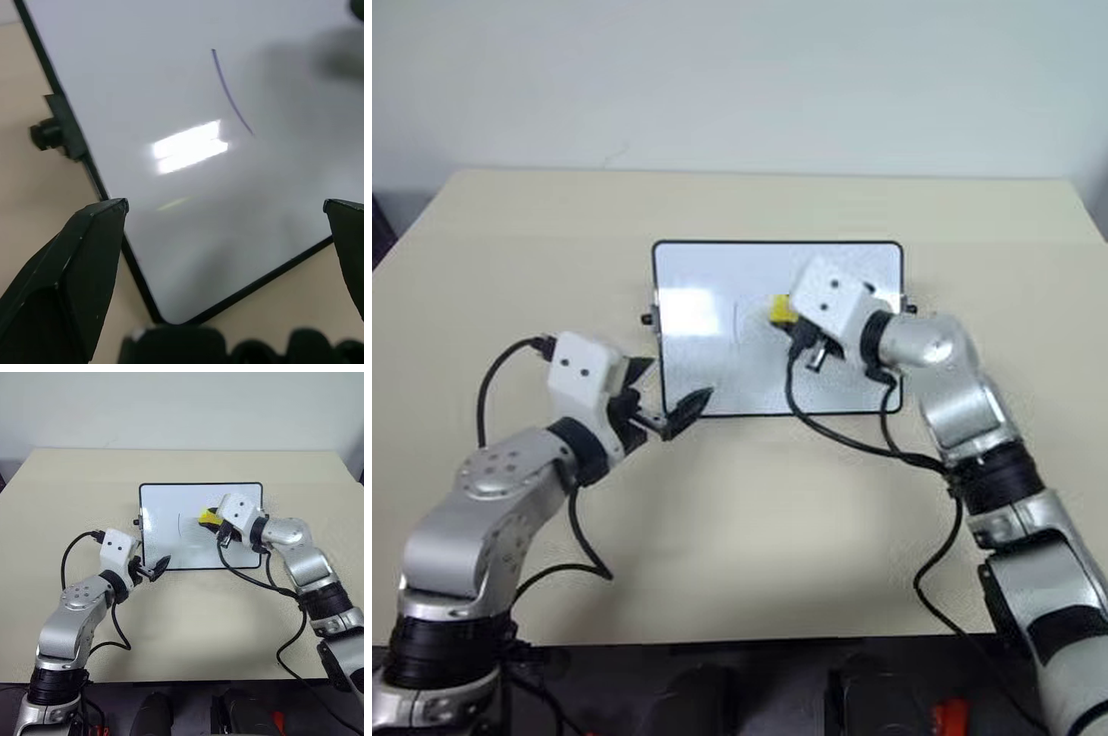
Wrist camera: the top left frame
| distance camera to the small black knob @ (x=50, y=136) | 14.3 centimetres. |
| depth of point (x=108, y=12) | 15.9 centimetres. |
| camera-to-point (x=165, y=287) distance | 14.7 centimetres. |
| sensor-to-point (x=105, y=195) distance | 14.7 centimetres. |
| lens-to-point (x=213, y=47) distance | 17.1 centimetres. |
| point (x=184, y=97) depth from viewpoint | 16.3 centimetres. |
| estimated depth of point (x=245, y=299) | 15.7 centimetres. |
